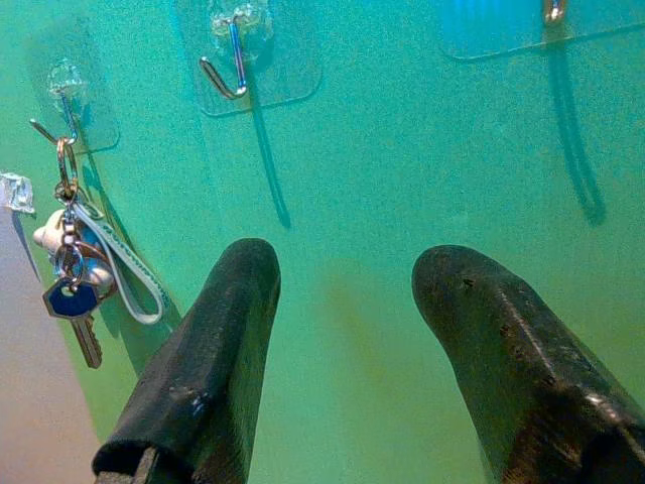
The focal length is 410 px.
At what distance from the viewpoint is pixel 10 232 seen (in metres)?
0.267

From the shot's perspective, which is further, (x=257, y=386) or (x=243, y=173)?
(x=243, y=173)

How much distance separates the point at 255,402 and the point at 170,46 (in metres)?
0.138

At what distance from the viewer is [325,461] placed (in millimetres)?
183

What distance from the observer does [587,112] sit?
10.2 cm

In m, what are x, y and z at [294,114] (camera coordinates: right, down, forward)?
(-0.009, -0.043, 0.139)

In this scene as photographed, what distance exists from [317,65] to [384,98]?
0.082 feet

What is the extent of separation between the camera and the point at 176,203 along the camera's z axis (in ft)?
0.581

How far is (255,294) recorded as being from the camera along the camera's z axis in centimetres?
7.9

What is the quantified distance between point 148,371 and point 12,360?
0.374 meters

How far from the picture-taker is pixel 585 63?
0.326 feet

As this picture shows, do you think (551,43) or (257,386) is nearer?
(257,386)

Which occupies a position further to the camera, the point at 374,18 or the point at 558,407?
the point at 374,18

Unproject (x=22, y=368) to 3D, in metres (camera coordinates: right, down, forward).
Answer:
(-0.250, 0.109, 0.336)

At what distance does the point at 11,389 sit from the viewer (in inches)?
14.35

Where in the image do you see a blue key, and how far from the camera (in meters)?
(70, 300), 0.184 meters

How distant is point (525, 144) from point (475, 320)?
0.060 metres

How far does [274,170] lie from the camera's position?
14.9 cm
